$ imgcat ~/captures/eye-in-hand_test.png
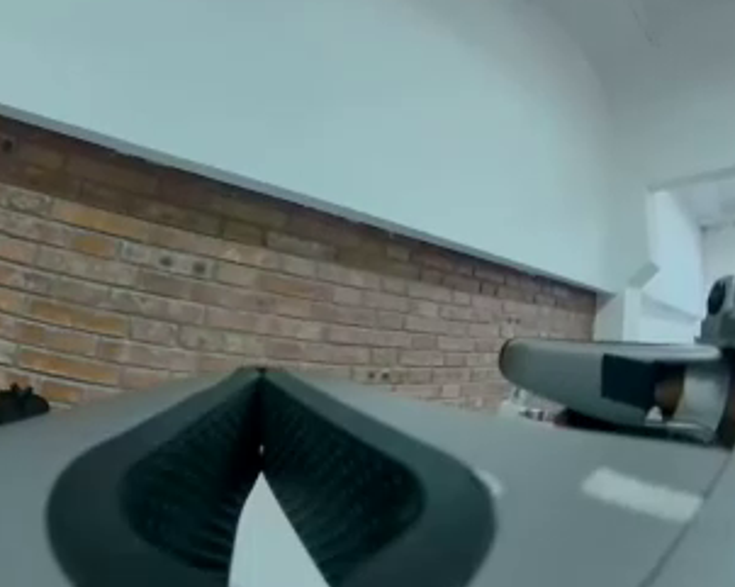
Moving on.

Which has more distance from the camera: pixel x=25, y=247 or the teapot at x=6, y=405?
The farther one is pixel x=25, y=247.

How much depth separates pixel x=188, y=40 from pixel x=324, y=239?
I'd say 43.4 cm.

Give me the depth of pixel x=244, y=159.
The camera is 75.9 cm from pixel x=244, y=159.

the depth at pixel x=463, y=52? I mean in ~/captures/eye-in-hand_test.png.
Around 130.0 cm.

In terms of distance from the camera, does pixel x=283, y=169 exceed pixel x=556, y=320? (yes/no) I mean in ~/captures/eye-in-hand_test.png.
No

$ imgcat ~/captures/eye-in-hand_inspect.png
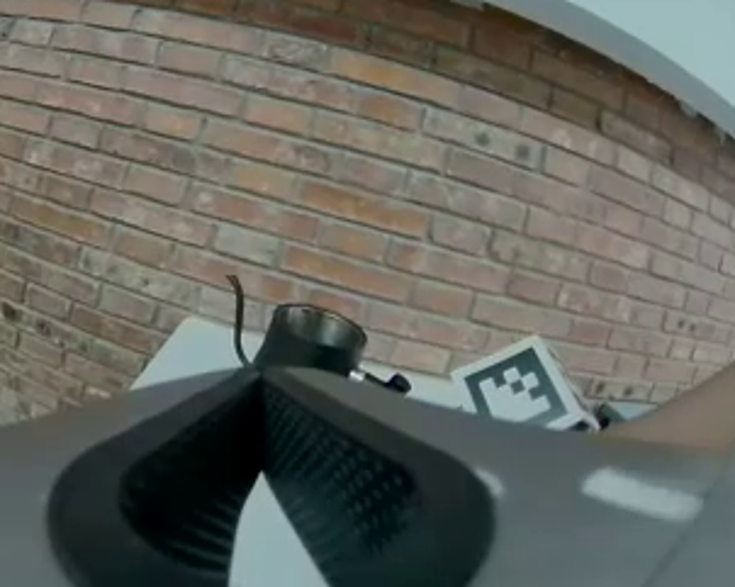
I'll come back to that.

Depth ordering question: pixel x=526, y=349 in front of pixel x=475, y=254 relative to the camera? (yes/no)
Yes

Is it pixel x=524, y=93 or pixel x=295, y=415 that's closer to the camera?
Pixel x=295, y=415, it seems.

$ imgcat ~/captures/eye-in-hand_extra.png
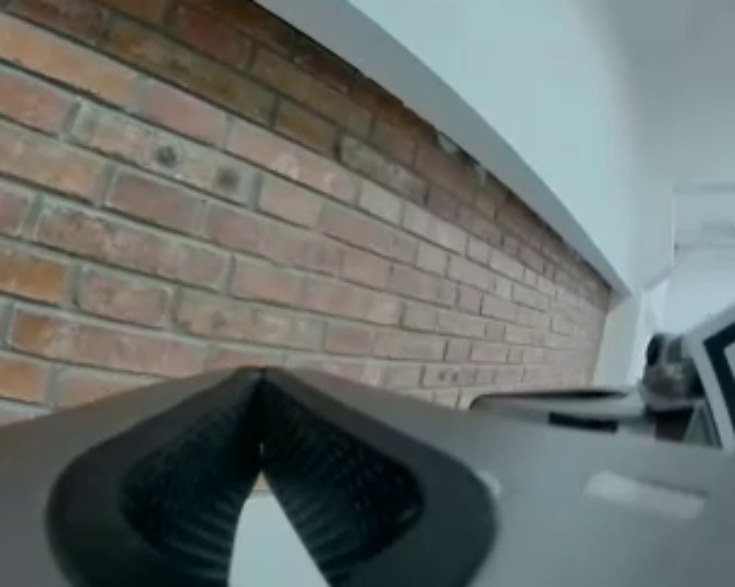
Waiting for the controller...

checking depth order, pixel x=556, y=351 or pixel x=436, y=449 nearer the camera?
Pixel x=436, y=449 is closer.

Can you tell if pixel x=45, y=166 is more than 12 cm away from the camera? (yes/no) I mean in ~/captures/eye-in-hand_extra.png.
Yes

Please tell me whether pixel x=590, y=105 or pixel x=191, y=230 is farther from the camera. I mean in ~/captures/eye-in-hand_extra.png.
Pixel x=590, y=105 is further away.

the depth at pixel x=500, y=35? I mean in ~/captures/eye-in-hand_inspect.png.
Depth: 57.4 cm.

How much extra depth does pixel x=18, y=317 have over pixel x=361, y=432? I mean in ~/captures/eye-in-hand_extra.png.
Estimated 19.4 cm.

